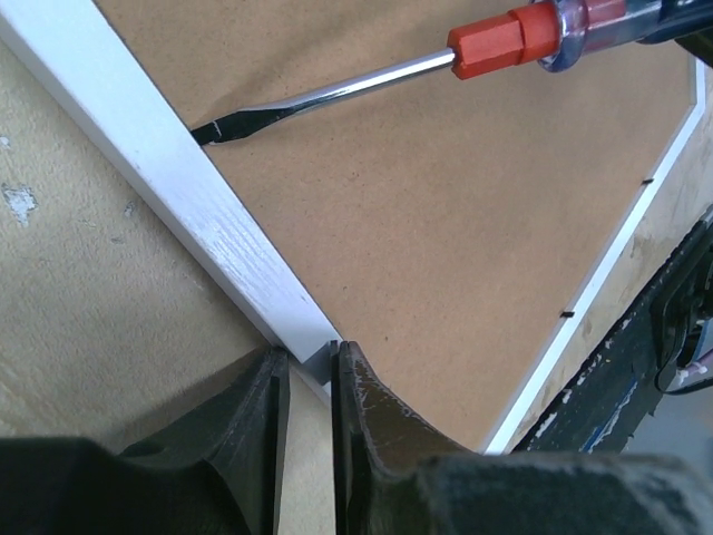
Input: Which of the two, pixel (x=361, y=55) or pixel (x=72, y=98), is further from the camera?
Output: pixel (x=361, y=55)
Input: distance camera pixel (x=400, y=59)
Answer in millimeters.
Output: approx. 152 millimetres
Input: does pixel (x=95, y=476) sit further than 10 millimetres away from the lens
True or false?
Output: true
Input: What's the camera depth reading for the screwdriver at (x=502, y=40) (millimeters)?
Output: approx. 108 millimetres
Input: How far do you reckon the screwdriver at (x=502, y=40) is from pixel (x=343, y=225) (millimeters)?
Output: approx. 69 millimetres
